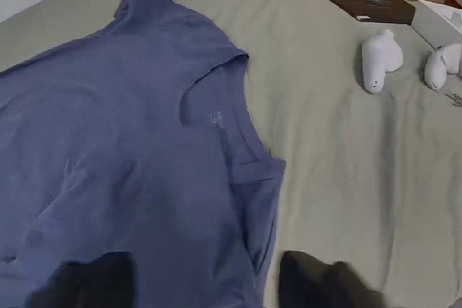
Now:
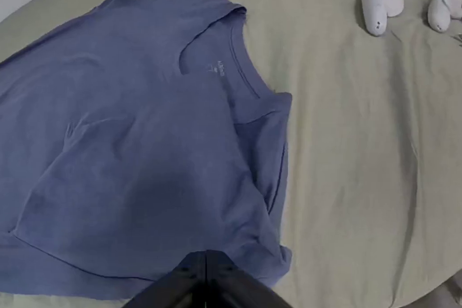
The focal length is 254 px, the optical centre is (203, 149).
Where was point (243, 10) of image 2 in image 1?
[245, 57]
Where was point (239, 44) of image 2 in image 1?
[240, 94]
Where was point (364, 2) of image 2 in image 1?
[364, 58]
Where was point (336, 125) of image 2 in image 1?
[324, 190]
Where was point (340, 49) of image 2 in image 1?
[336, 108]
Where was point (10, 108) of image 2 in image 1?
[7, 128]
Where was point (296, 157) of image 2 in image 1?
[284, 221]
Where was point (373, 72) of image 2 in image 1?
[365, 135]
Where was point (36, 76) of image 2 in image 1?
[34, 97]
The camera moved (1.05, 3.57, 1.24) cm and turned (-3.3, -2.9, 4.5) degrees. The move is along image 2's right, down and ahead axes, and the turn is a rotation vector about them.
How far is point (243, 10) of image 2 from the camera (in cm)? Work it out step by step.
Same point in image 1: (245, 57)
Lens distortion: too large to triangulate
Estimated depth: about 30.1 cm
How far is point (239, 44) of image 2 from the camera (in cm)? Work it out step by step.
Same point in image 1: (240, 94)
Lens distortion: too large to triangulate
Estimated depth: about 27.2 cm
